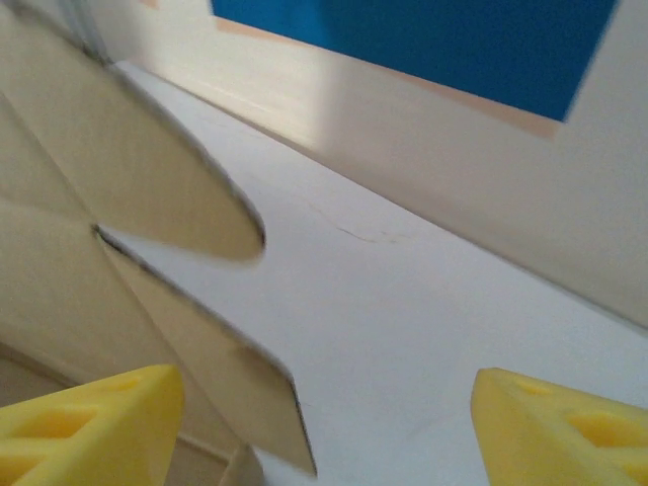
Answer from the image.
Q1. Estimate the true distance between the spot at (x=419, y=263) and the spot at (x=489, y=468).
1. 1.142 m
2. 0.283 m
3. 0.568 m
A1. 2

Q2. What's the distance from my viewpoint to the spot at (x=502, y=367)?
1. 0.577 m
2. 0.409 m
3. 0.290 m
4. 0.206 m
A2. 3

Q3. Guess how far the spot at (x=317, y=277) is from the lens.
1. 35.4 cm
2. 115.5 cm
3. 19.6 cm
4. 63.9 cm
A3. 1

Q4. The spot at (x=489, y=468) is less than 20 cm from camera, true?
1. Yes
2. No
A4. 1

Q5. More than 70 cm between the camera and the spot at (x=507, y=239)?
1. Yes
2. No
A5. 2

